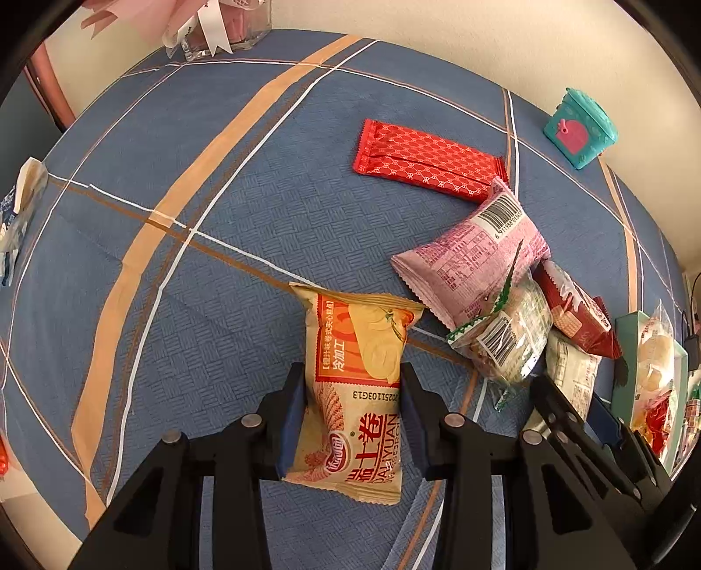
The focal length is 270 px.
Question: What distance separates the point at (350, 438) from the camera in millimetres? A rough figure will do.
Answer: Approx. 91 millimetres.

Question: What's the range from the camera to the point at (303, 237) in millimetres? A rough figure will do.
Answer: Approx. 150 millimetres.

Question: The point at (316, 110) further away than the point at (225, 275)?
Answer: Yep.

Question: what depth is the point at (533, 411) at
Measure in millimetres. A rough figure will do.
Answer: Approx. 133 millimetres.

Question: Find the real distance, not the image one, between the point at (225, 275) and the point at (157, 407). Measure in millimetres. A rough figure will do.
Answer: Approx. 89 millimetres.

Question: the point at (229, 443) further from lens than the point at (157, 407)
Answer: Nope.

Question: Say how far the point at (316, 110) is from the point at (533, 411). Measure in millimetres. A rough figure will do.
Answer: Approx. 276 millimetres.

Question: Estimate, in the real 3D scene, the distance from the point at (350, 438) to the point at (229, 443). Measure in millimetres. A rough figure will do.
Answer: Approx. 45 millimetres.

